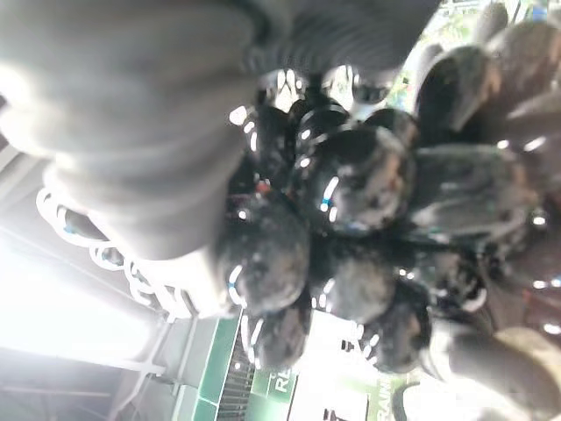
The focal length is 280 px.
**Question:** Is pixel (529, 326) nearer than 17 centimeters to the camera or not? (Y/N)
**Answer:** Y

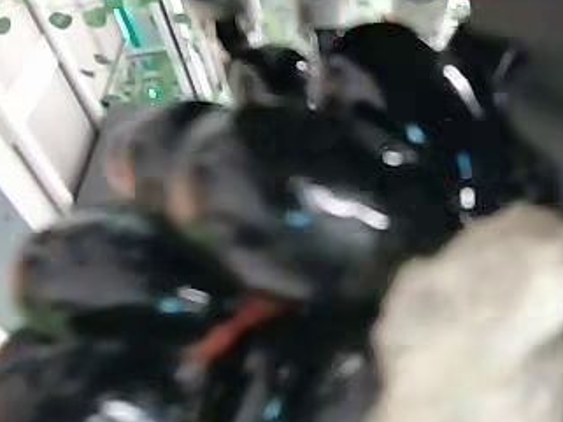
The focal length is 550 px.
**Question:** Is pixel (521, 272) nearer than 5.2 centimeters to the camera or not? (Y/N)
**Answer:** N

